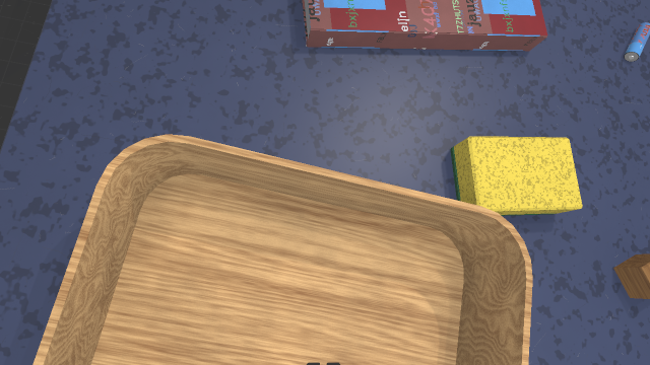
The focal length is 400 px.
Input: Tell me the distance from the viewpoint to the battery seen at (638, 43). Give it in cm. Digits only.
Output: 44.8
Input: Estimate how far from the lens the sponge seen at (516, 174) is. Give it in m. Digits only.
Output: 0.354
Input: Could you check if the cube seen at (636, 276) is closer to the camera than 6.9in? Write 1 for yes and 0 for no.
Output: 0
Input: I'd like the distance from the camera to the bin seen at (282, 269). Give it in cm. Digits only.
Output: 32.9
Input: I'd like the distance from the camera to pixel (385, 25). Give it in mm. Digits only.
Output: 372
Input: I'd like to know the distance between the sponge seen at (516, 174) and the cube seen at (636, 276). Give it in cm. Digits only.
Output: 15.3
